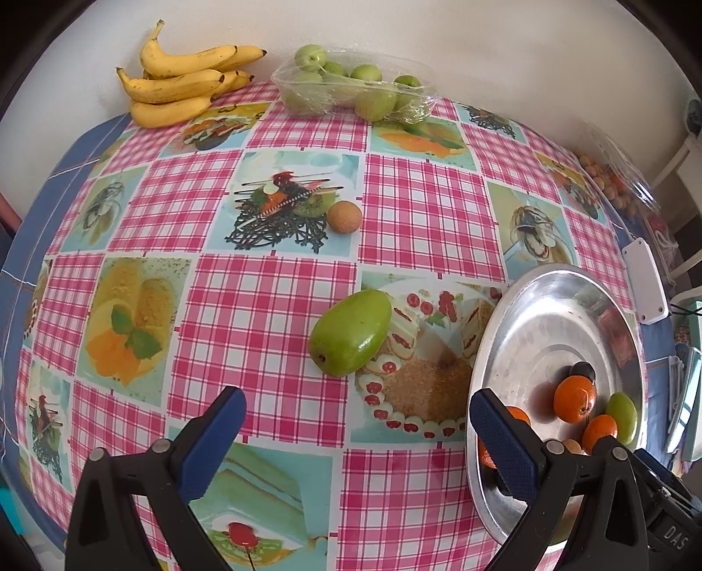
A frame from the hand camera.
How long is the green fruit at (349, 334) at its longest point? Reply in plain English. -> Measured along its longest side, the green fruit at (349, 334) is about 5.7cm.
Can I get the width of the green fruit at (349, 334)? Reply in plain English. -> Measured across, the green fruit at (349, 334) comes to 3.5cm.
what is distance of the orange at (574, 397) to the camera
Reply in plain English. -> The camera sees the orange at (574, 397) at a depth of 14.0cm.
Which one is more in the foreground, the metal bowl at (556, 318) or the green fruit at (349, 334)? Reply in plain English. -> In this photo, of the metal bowl at (556, 318) and the green fruit at (349, 334), the one closer to the camera is the green fruit.
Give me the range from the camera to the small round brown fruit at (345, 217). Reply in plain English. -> The small round brown fruit at (345, 217) sits 18.3cm from the camera.
